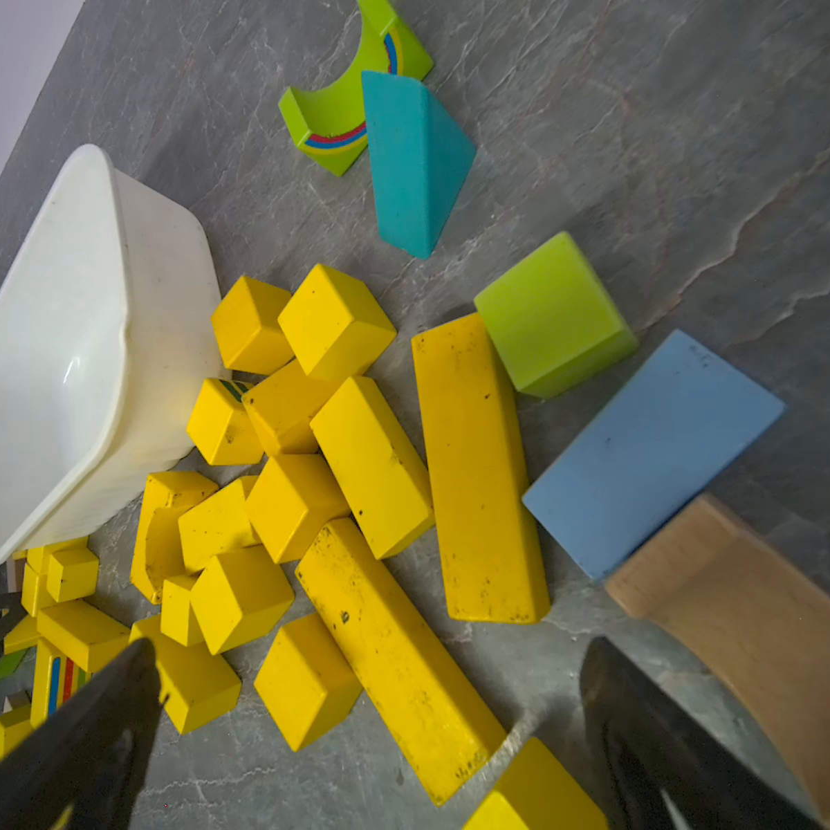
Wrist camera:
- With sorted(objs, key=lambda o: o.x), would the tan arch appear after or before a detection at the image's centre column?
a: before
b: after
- b
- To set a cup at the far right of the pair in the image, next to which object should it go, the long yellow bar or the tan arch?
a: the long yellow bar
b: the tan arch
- b
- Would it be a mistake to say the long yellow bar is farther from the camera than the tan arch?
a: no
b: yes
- a
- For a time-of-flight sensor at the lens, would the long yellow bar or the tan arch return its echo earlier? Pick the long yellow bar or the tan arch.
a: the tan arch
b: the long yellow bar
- a
